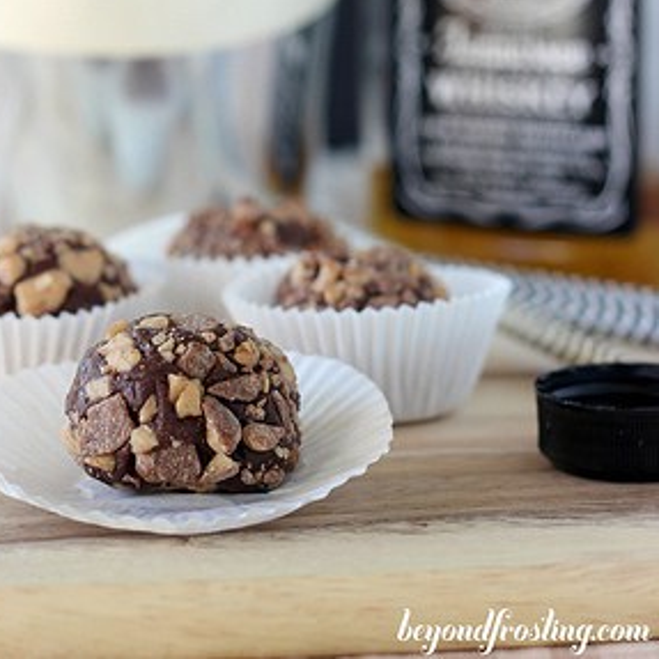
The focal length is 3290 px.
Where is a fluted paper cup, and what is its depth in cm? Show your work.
Position in the image: (391, 336)
Edges: (228, 311), (487, 347)
Apparent size = √((487 − 228)² + (347 − 311)²) = 261 px
Actual size ≈ 4.4 cm
Distance = focal length × actual size / apparent size = 3290 × 4.4 / 261 = 55.5 cm
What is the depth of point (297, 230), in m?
0.600
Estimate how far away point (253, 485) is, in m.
0.492
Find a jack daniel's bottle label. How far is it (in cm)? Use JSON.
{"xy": [515, 37], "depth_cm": 69.2}
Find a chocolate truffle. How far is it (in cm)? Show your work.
Position in the image: (184, 407)
Edges: (67, 400), (297, 414)
Apparent size = √((297 − 67)² + (414 − 400)²) = 230 px
Actual size ≈ 3.4 cm
Distance = focal length × actual size / apparent size = 3290 × 3.4 / 230 = 48.6 cm
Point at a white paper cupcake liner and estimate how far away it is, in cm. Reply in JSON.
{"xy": [63, 487], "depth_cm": 50.2}
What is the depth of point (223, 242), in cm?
59.7
